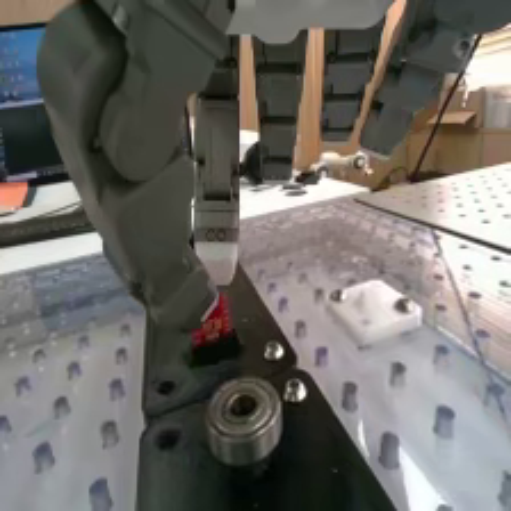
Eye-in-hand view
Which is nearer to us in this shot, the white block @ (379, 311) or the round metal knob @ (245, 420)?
The round metal knob

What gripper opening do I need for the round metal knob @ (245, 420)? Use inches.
About 0.9 inches

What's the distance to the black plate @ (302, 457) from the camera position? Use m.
About 0.098 metres

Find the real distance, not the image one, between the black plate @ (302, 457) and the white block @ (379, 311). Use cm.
About 8.9 centimetres

